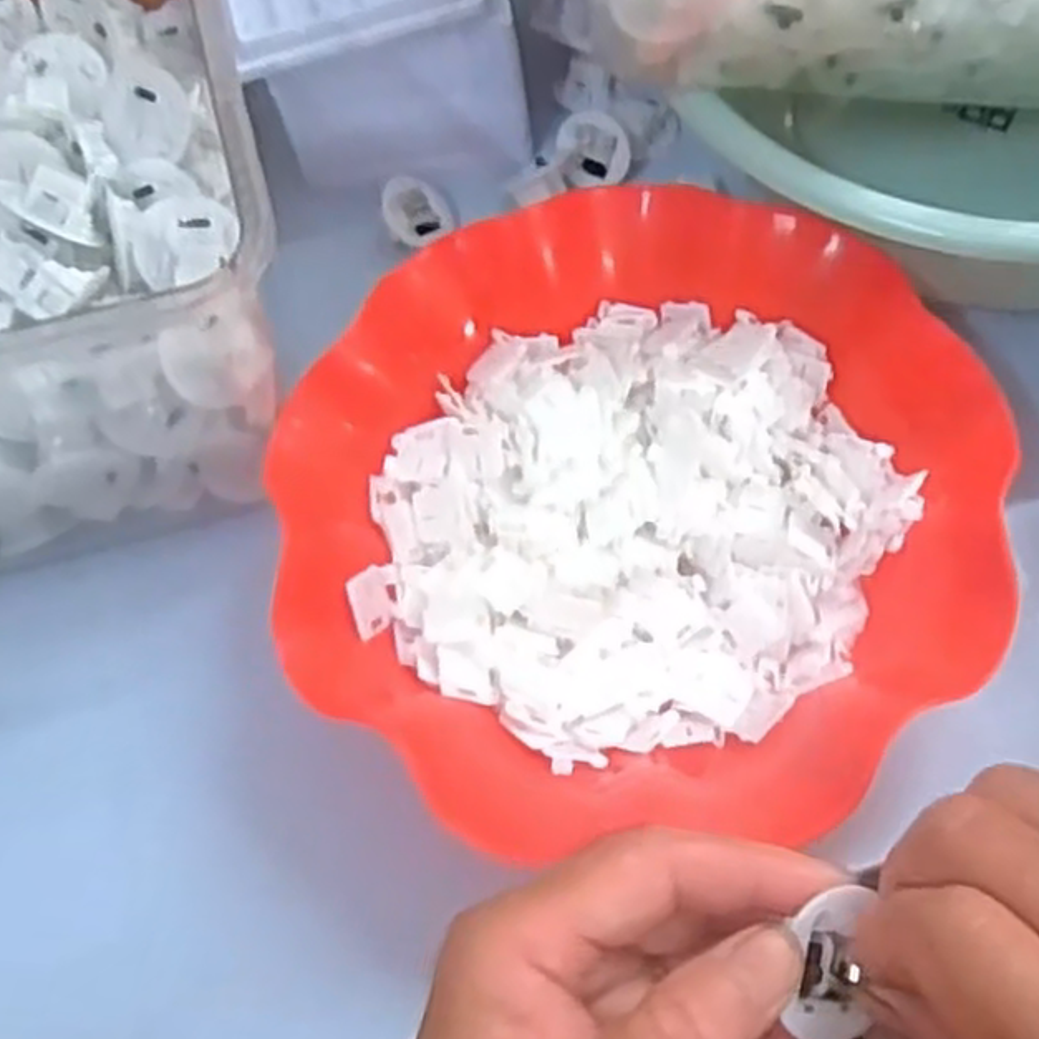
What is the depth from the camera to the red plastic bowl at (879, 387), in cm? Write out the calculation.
Edge pixels: (265, 467), (1017, 467)
True size across the view ≈ 24.9 cm
Size in the image = 1017 − 265 = 752 px
Focal length ≈ 1170 px
Distance from the camera = focal length × true size / size in the image = 1170 × 24.9 / 752 = 38.7 cm
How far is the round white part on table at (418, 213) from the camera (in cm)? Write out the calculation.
Edge pixels: (380, 213), (453, 213)
True size across the view ≈ 3.0 cm
Size in the image = 453 − 380 = 73 px
Distance from the camera = focal length × true size / size in the image = 1170 × 3.0 / 73 = 48.1 cm
